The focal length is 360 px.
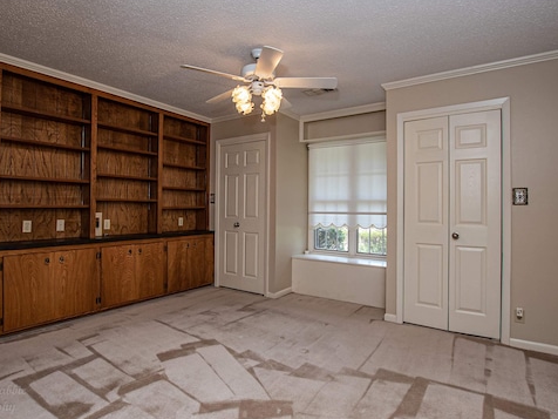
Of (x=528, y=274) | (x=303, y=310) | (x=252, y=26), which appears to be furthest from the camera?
(x=303, y=310)

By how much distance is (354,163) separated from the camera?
488cm

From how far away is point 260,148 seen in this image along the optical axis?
4.74 meters

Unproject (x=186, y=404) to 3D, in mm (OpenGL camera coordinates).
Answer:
(-561, -1176, -2154)

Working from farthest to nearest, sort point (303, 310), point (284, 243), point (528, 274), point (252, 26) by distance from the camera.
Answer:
1. point (284, 243)
2. point (303, 310)
3. point (528, 274)
4. point (252, 26)

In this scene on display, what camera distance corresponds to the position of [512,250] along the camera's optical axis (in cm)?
319

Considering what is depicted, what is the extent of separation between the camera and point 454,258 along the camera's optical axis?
348 centimetres

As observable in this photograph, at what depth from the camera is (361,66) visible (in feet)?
10.8

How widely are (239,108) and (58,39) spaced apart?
1.59 meters

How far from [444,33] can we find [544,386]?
2.57 meters

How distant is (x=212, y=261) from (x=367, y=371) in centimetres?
300

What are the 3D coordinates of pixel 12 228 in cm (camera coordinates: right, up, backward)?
(-265, -19, -341)

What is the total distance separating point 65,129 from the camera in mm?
3773

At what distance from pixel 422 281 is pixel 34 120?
429 cm

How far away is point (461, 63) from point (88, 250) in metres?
3.99

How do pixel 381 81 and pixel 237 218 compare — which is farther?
pixel 237 218

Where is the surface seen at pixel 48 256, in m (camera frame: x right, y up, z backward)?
(-2.16, -0.44, -3.24)

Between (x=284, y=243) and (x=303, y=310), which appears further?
(x=284, y=243)

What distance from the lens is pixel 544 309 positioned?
10.1ft

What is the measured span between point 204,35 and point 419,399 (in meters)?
2.93

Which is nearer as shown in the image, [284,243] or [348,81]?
[348,81]

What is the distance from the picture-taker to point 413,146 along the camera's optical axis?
11.9 ft

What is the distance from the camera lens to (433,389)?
2425mm
